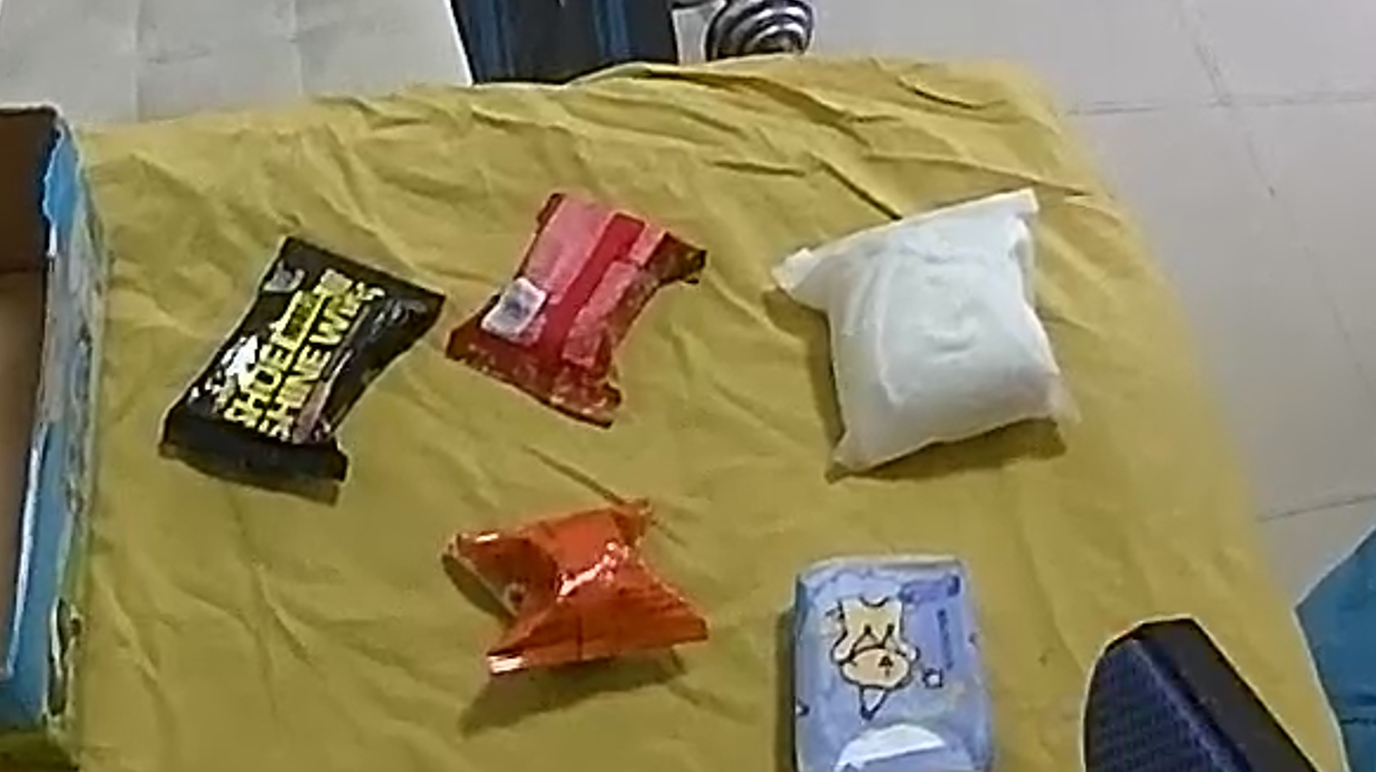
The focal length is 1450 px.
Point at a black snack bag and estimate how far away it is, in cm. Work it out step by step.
Pixel: (303, 393)
Edge pixels: (232, 330), (358, 405)
Size in the image = √((358 - 232)² + (405 - 330)²) = 147 px
Real size ≈ 6.9 cm
Distance from the camera = focal length × real size / size in the image = 1450 × 6.9 / 147 = 68.1 cm
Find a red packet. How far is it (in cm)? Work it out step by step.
Pixel: (574, 298)
Edge pixels: (522, 392), (629, 211)
Size in the image = √((629 - 522)² + (392 - 211)²) = 210 px
Real size ≈ 10.1 cm
Distance from the camera = focal length × real size / size in the image = 1450 × 10.1 / 210 = 69.7 cm
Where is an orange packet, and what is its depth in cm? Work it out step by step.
Pixel: (574, 589)
Edge pixels: (559, 516), (592, 661)
Size in the image = √((592 - 559)² + (661 - 516)²) = 149 px
Real size ≈ 5.9 cm
Distance from the camera = focal length × real size / size in the image = 1450 × 5.9 / 149 = 57.4 cm
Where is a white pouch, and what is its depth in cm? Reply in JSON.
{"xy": [928, 341], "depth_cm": 61.0}
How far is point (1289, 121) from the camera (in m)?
1.77
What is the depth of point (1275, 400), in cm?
150.8
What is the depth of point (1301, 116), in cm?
178.1
